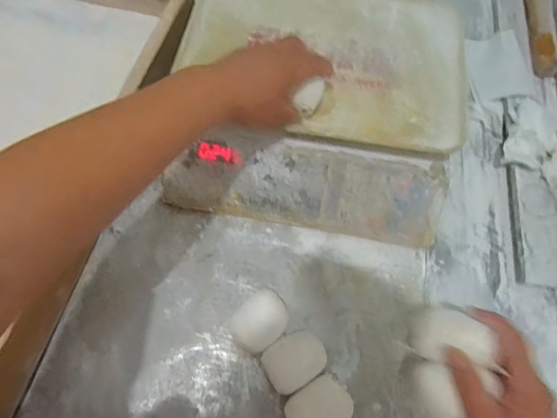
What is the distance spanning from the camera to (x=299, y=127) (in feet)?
1.419

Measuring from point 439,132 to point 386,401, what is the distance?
0.962 feet

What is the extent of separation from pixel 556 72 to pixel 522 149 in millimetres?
169

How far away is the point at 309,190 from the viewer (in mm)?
475

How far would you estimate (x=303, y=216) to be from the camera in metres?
0.486

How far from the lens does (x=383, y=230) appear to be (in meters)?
0.483

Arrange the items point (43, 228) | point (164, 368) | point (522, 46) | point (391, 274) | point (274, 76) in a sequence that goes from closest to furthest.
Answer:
point (43, 228), point (274, 76), point (164, 368), point (391, 274), point (522, 46)

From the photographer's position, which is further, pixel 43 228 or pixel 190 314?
pixel 190 314

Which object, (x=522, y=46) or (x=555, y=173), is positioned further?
(x=522, y=46)

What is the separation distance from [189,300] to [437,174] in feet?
1.036

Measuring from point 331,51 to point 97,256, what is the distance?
375 millimetres

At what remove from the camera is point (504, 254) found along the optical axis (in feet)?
1.650

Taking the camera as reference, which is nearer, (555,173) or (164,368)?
(164,368)

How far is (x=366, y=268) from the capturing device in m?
0.484

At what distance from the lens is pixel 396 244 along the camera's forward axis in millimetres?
491

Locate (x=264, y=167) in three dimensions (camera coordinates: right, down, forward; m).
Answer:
(-0.017, -0.049, 0.469)

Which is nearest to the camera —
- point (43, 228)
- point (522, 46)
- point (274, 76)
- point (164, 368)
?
point (43, 228)

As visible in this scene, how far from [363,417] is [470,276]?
20.6cm

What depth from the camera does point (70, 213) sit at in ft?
0.785

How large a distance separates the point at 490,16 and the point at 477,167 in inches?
11.04

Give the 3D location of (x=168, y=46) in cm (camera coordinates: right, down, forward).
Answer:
(-14.5, -21.5, 52.8)

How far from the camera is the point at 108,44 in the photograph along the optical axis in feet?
2.138

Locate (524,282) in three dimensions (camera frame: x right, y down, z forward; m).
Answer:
(0.282, 0.084, 0.473)
